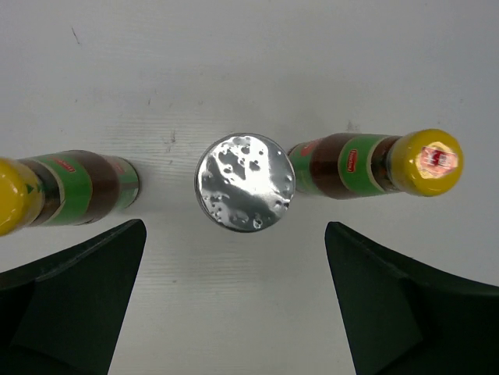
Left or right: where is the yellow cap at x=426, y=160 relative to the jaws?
From what I can see, right.
